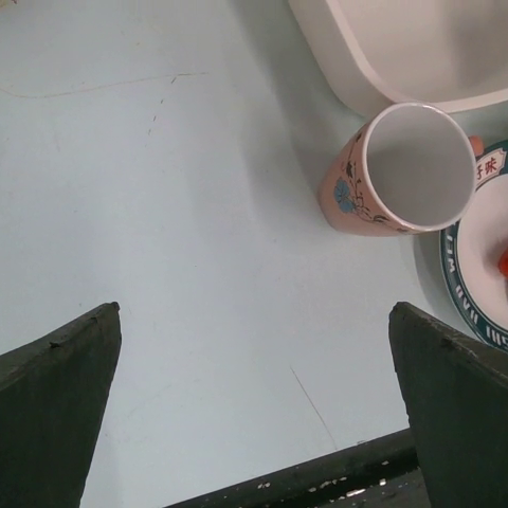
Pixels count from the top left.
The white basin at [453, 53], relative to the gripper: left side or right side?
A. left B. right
B.

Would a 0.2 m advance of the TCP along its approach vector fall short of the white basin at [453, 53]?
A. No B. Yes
B.

